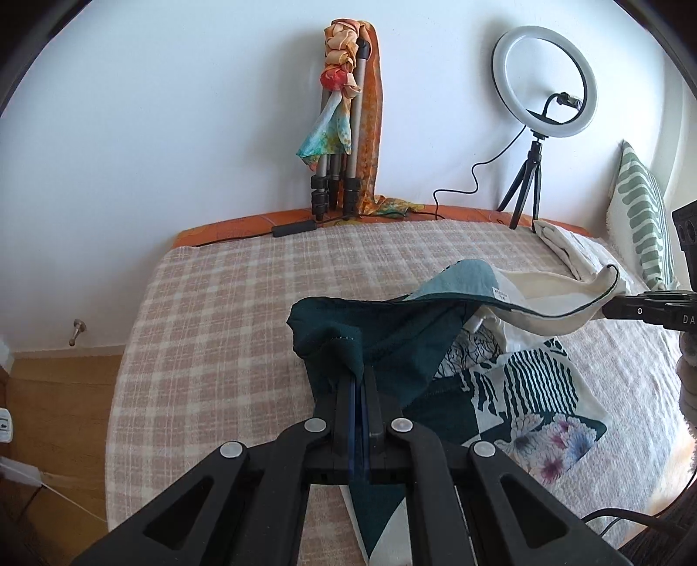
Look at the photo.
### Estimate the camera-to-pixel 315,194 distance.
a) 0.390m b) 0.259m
a

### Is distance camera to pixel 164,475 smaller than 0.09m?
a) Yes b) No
b

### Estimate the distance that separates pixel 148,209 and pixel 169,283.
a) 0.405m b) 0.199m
b

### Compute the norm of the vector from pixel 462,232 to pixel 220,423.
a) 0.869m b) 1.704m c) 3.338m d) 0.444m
d

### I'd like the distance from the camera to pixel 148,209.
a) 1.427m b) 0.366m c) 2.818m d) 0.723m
b

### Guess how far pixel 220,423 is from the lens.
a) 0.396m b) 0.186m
b

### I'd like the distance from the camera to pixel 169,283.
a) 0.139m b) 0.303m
b

